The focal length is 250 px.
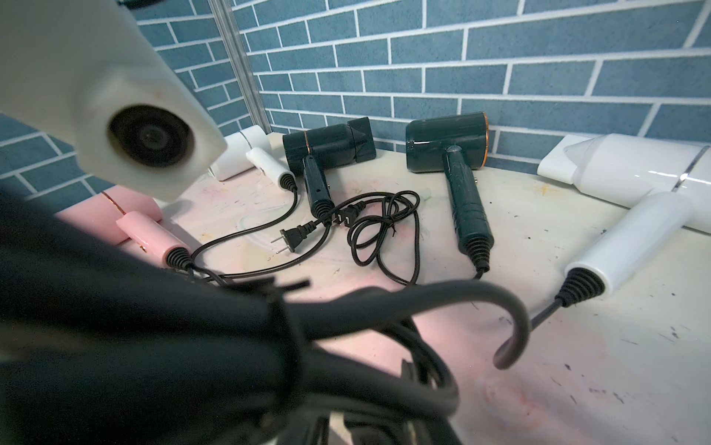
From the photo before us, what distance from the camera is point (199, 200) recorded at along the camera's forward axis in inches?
17.10

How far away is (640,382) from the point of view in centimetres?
15.8

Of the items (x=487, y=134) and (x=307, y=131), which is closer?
(x=487, y=134)

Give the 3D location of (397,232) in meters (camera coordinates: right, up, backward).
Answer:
(0.047, -0.003, -0.299)

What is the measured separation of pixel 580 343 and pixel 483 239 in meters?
0.10

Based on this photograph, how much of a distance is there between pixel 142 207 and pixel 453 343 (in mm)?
432

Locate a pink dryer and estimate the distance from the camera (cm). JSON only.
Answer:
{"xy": [132, 215], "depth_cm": 33.9}

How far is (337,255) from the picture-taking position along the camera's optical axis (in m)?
0.28

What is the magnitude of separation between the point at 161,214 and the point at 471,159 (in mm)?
474

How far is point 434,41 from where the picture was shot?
1.202ft

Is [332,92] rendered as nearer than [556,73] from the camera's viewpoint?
No

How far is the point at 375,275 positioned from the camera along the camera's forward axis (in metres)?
0.25

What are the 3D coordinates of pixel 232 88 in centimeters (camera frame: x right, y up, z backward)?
(-32.5, 34.0, -64.6)

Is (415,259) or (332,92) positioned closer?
(415,259)

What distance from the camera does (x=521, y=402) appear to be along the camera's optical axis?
0.523 feet

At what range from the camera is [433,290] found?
2.94 inches

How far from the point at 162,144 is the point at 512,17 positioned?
0.40m

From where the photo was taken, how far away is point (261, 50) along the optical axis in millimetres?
589
